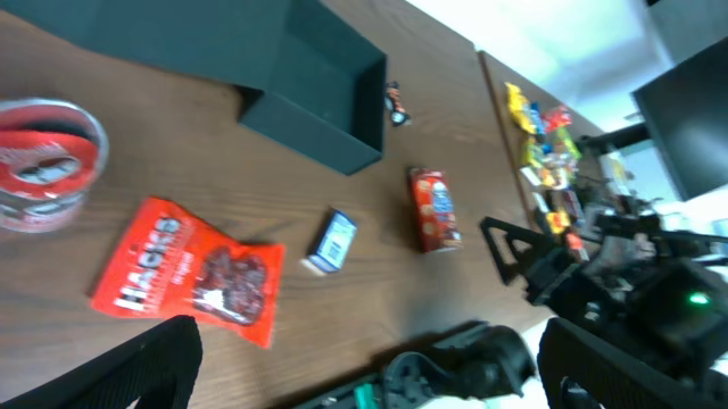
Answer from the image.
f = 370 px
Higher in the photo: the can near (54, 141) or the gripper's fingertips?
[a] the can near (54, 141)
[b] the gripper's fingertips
a
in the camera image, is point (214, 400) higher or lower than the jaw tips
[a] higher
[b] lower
b
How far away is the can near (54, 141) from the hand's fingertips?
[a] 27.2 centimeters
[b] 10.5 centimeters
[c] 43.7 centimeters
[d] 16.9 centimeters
a
